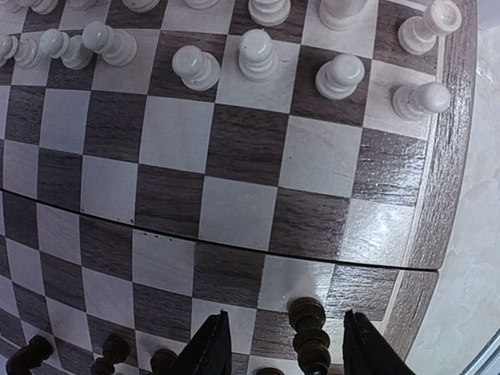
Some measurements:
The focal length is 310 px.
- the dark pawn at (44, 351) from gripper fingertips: 167 mm.
